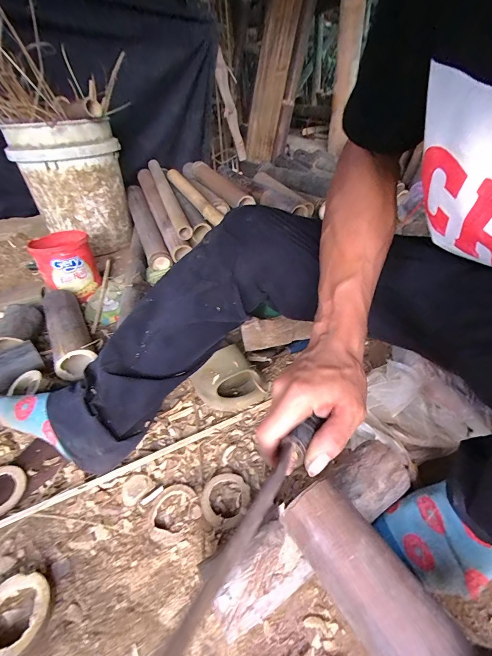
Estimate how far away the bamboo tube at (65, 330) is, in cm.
67.5
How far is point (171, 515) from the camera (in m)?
0.410
